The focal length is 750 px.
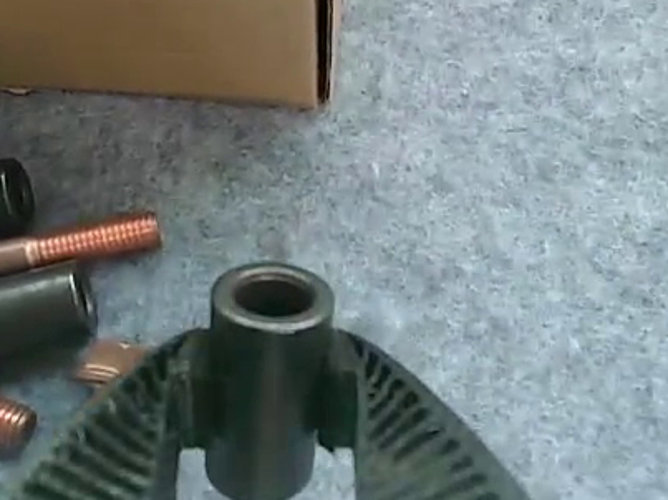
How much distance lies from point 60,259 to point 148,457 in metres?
0.093

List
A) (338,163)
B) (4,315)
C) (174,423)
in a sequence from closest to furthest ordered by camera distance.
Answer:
(174,423) → (4,315) → (338,163)

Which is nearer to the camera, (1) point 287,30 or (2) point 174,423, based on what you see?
(2) point 174,423

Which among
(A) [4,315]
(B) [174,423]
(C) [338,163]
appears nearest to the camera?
(B) [174,423]

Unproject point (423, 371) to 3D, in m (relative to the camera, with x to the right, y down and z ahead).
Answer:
(0.021, 0.028, 0.176)

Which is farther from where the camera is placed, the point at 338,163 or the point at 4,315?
the point at 338,163

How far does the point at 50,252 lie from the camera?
17.6 cm

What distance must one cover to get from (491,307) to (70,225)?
103mm

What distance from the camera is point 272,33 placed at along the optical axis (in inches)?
6.59

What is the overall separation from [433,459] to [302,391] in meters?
0.027

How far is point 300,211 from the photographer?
0.192 m

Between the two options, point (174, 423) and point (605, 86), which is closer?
point (174, 423)

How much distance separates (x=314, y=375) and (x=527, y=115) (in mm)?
117

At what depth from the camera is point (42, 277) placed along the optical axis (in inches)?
6.63

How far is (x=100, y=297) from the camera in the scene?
0.184 m

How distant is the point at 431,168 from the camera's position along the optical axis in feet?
0.645

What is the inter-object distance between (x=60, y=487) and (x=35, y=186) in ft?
0.405

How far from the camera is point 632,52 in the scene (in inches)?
8.25

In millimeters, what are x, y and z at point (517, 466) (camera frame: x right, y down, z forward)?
(41, 48, 168)

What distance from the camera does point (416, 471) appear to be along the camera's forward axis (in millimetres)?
94

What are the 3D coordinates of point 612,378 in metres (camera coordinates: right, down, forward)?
(0.065, 0.030, 0.175)

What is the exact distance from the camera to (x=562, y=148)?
198mm
